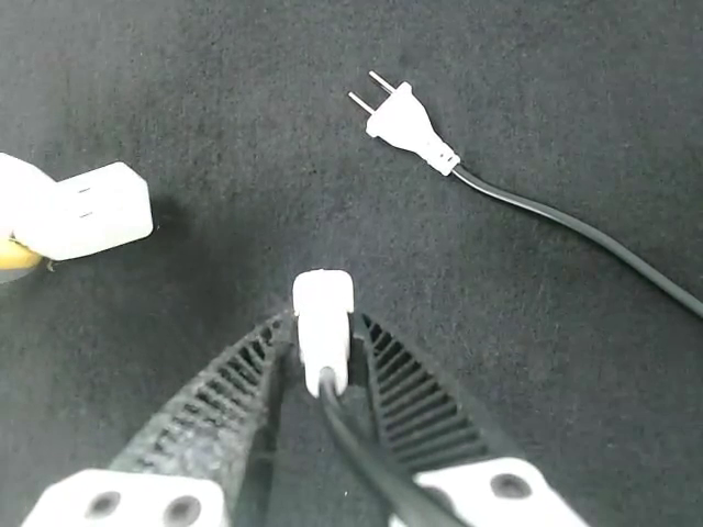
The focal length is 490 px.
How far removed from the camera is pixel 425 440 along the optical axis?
8.8 centimetres

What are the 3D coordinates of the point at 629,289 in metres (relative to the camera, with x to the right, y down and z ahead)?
(0.099, 0.009, 0.185)

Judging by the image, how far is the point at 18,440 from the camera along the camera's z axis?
23.3cm

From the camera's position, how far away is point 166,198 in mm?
231

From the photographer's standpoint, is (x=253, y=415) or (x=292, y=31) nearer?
(x=253, y=415)

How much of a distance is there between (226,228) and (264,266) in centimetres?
2.5

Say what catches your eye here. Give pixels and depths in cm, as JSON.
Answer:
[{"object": "white plug", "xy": [322, 317], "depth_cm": 12.4}]

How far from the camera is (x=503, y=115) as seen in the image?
203mm

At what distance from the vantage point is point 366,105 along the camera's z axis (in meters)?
0.216

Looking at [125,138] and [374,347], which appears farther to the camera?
[125,138]

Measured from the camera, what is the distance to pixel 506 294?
0.194 meters

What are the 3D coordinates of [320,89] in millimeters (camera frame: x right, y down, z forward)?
(-19, -78, 222)

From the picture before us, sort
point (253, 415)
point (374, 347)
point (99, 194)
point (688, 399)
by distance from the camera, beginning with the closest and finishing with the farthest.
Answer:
1. point (253, 415)
2. point (374, 347)
3. point (688, 399)
4. point (99, 194)

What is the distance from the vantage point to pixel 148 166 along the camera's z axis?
23.6 cm

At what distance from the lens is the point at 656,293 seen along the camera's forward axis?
0.601ft

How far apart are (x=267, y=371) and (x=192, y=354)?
0.127 metres

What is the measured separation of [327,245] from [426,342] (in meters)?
0.058

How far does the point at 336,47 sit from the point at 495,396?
16.4 centimetres
